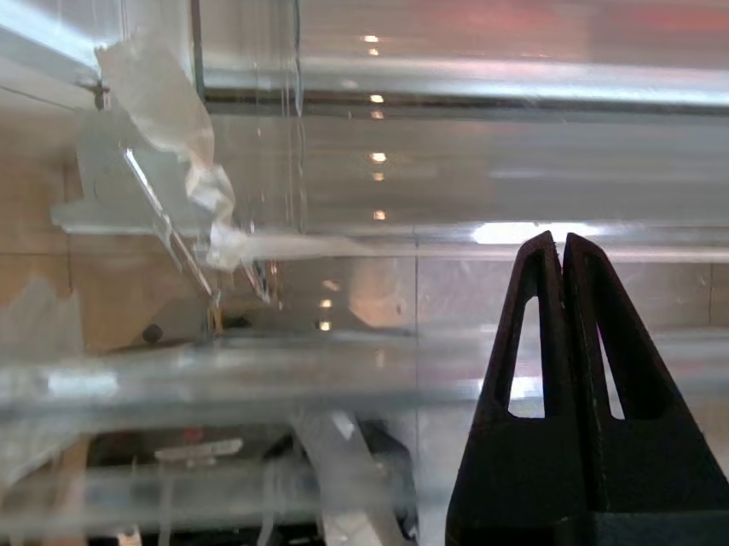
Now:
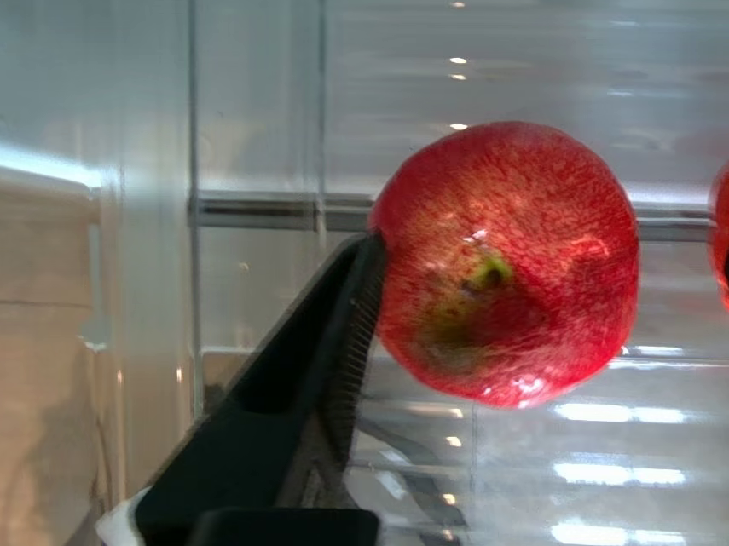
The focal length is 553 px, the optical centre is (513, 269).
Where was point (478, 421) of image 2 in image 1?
[448, 294]
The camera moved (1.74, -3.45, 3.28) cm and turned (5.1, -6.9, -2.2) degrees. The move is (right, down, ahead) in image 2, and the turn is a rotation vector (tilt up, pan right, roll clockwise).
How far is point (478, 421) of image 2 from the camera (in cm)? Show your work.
Match in image 1: (448, 294)
Lens distortion: small
With the camera's turn undone = (448, 294) rotated by (-5.1, 6.9, 2.2) degrees = (513, 342)
Shift in y = 342 - 421 = -79 px
Pixels from centre = 342 - 269 = 73 px
Depth = (focal length × move down - pixels from centre × move ahead) / shift = (553 × (-3.45) - 73 × 3.28) / (-79) = (-1907.85 - 239.44) / (-79) = -2147.29 / (-79) = 27.2 cm
